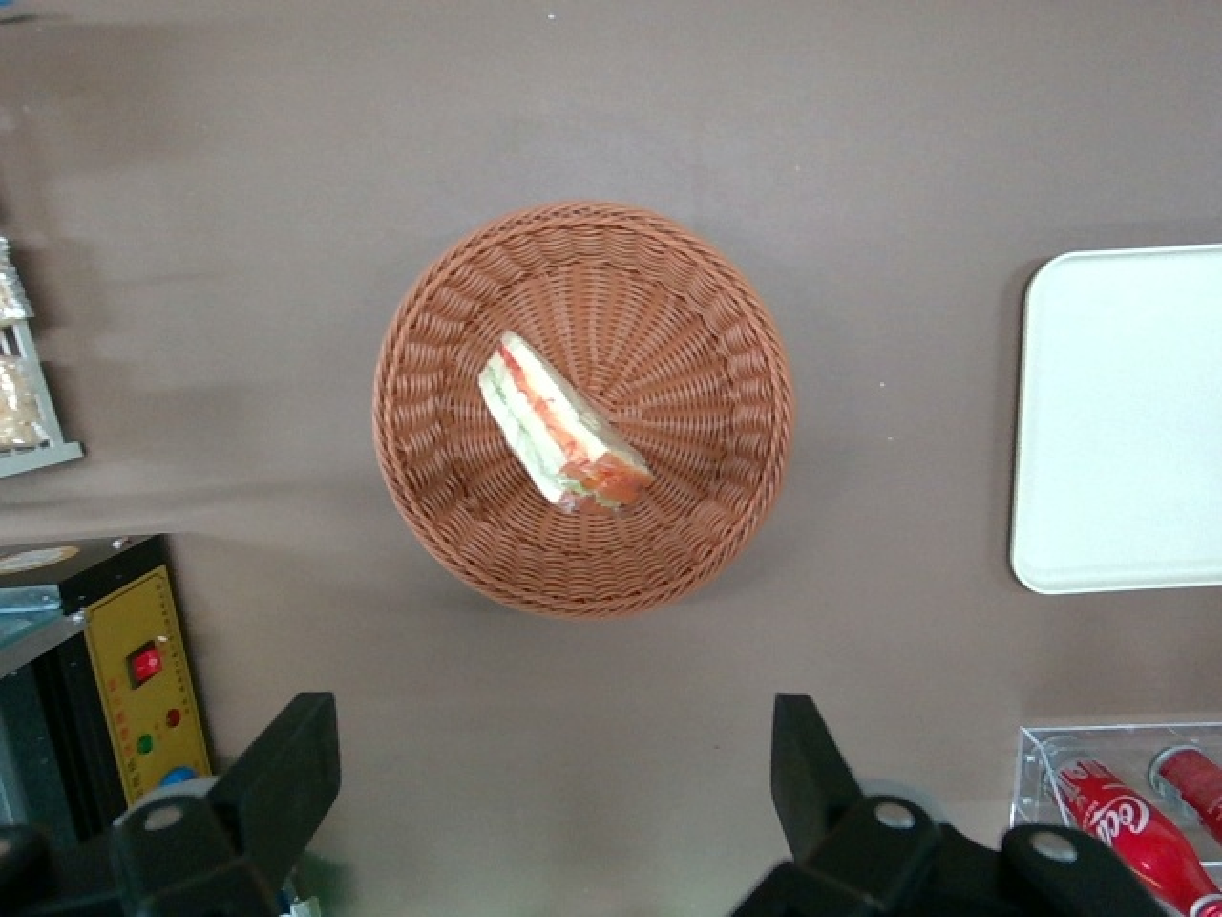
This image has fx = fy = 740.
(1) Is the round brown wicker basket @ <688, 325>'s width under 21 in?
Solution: Yes.
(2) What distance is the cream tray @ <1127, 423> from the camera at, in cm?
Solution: About 56.9 cm.
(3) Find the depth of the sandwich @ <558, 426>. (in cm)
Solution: About 46.4 cm.
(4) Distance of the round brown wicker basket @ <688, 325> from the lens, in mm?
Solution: About 544 mm.
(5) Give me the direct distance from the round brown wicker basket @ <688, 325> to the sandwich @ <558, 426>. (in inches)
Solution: About 5.6 in.
